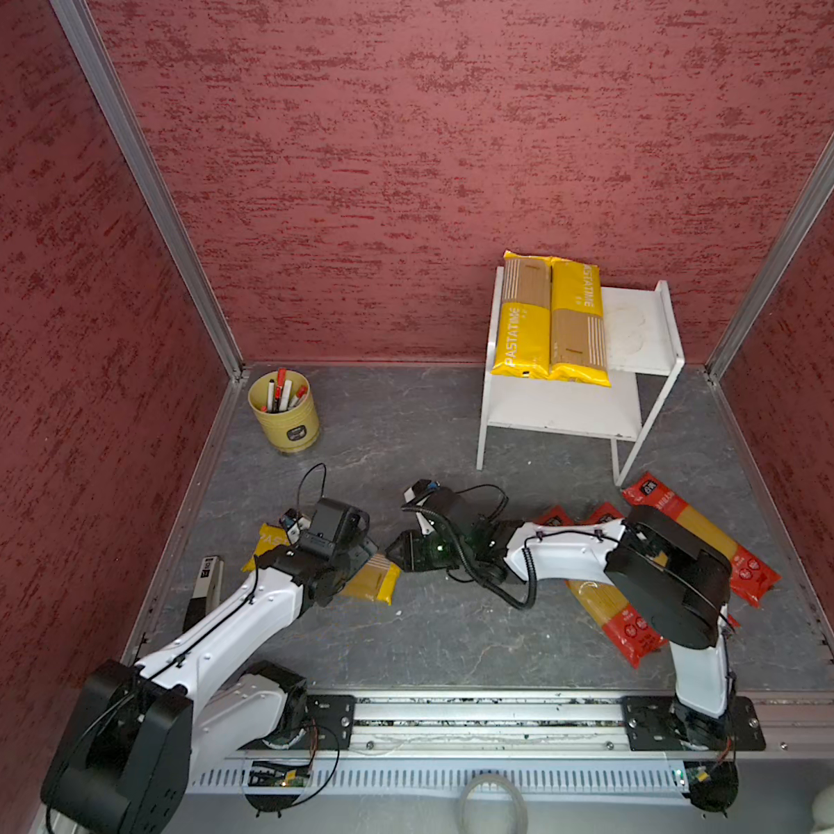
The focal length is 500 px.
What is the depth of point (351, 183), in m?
0.910
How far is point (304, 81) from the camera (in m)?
0.785
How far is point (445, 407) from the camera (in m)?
1.153
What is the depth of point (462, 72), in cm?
77.0
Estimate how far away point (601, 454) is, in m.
1.077
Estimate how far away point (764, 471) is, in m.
1.093
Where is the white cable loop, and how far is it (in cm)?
(495, 778), 71.6 cm
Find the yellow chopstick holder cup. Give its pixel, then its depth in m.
(283, 402), 1.021 m
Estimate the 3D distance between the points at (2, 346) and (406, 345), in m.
0.749
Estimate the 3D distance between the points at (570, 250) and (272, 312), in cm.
67.0
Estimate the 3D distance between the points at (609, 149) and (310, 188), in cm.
53.4
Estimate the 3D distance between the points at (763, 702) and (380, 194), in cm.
106.4
